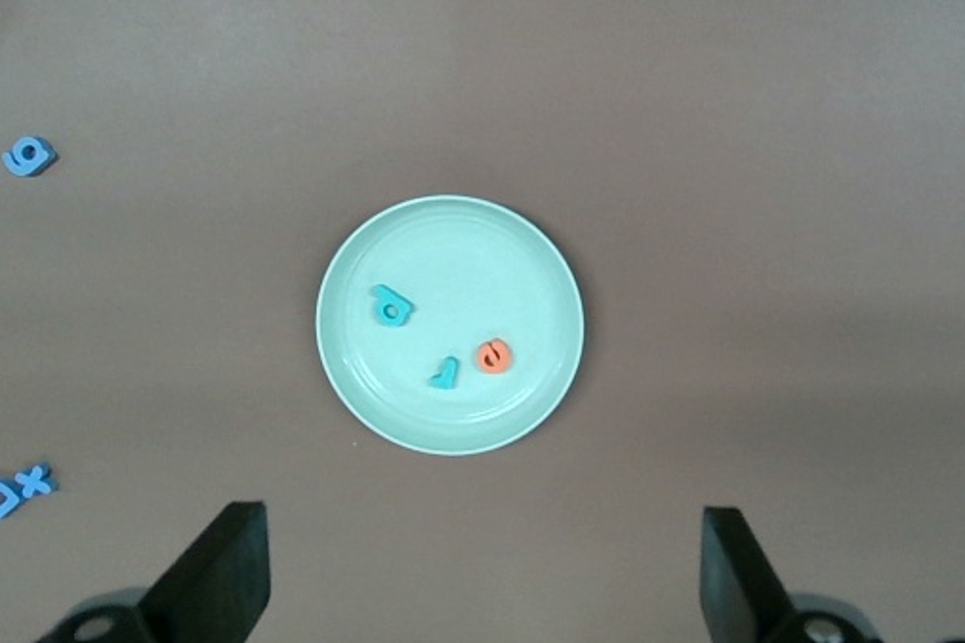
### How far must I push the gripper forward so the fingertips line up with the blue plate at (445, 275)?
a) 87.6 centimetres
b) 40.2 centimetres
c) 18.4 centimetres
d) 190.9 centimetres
b) 40.2 centimetres

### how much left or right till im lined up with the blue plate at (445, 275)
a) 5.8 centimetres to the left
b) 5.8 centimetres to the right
a) 5.8 centimetres to the left

